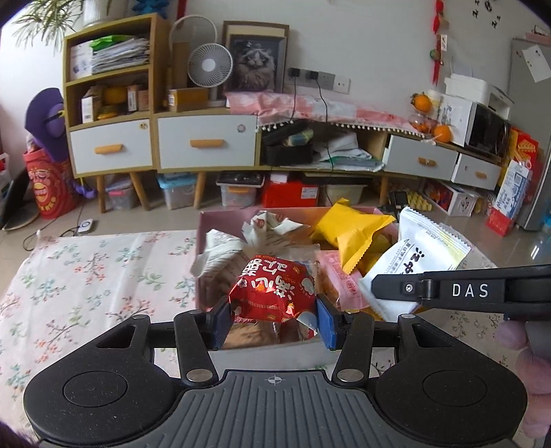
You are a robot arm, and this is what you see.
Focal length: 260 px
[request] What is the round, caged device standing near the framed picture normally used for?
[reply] It is a fan, normally used for moving air to cool people or a room.
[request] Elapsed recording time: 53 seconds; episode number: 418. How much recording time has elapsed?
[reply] The elapsed recording time is 53 seconds.
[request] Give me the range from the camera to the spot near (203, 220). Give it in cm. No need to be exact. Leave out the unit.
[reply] 29
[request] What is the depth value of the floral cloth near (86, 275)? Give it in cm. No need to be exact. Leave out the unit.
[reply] 25
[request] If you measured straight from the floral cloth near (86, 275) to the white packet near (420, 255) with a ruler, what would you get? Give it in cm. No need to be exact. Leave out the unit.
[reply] 35
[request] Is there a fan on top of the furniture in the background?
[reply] Yes, a round fan stands on top of the furniture.
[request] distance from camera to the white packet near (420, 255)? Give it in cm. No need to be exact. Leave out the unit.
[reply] 16
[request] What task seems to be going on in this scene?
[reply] A gripper seems to be moving a shiny red packet at an open box filled with assorted packets.
